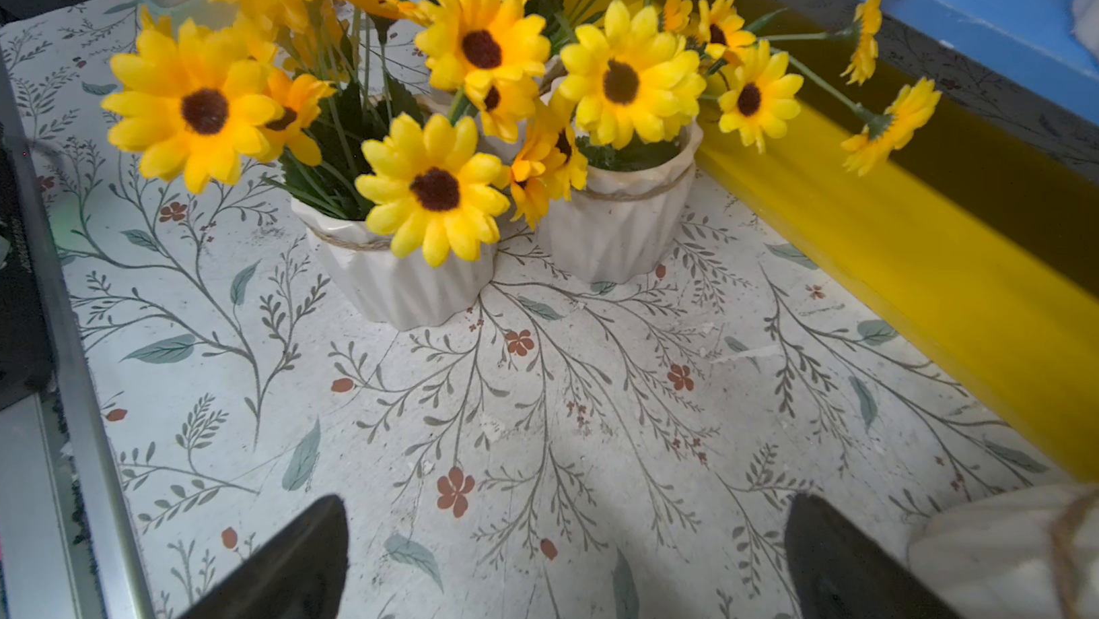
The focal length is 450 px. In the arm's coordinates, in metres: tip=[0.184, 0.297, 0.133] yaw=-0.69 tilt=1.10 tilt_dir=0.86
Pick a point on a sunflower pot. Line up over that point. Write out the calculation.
Sunflower pot: pixel (981, 556)
Going straight down, the gripper lands at: (563, 576)
Error right in the image ≈ 0.156 m
Error up in the image ≈ 0.004 m
Image right, in the arm's axes = (cos(yaw), sin(yaw)) = (cos(-0.69), sin(-0.69)) = (0.771, -0.637)
Image up, in the arm's axes = (-sin(yaw), cos(yaw)) = (0.637, 0.771)
Move = error right * image right + error up * image up = 0.156 * (0.771, -0.637) + 0.004 * (0.637, 0.771) = (0.123, -0.096) m
Goal = tip + move = (0.184, 0.297) + (0.123, -0.096) = (0.307, 0.201) m
Length of the move = sqrt(0.123^2 + (-0.096)^2) = 0.156 m
Lined up before the move (within 0.02 m)? 0.156 >= 0.02, so no
